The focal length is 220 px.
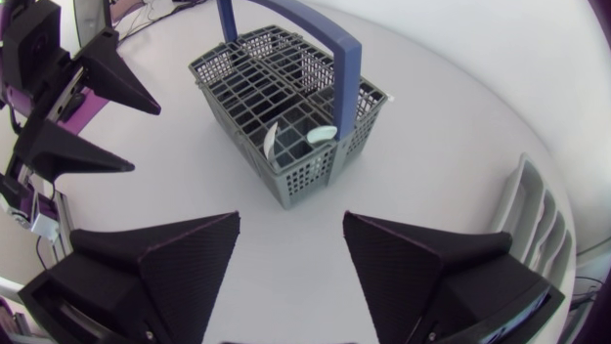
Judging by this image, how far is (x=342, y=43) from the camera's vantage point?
0.116 metres

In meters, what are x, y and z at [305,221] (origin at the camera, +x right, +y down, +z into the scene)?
(0.000, 0.064, 0.281)

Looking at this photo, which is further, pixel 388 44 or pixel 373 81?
pixel 388 44

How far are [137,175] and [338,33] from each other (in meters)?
0.377

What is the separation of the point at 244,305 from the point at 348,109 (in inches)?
9.79

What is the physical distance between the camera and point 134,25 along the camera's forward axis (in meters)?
0.626

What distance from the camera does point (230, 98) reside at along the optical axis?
0.216m

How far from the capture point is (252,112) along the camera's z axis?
0.678 feet

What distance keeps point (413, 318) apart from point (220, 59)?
30.6 cm

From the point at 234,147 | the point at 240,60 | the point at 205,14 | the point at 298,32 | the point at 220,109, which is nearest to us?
the point at 220,109

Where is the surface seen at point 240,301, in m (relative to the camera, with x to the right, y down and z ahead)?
(-0.078, 0.163, 0.235)

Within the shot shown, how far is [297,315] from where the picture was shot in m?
0.229

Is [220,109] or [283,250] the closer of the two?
[220,109]

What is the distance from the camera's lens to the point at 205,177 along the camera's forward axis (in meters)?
0.307

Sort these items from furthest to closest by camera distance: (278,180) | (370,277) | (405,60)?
(405,60) → (278,180) → (370,277)

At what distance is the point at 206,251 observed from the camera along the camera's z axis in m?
0.073

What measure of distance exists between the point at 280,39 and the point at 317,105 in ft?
0.431

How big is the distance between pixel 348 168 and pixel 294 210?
0.097m

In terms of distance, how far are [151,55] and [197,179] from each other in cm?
49.0

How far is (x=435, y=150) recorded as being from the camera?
324 millimetres

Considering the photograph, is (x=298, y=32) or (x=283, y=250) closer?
(x=283, y=250)

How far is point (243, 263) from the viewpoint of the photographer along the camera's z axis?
0.843 ft

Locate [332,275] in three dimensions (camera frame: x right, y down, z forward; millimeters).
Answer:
(35, 127, 251)
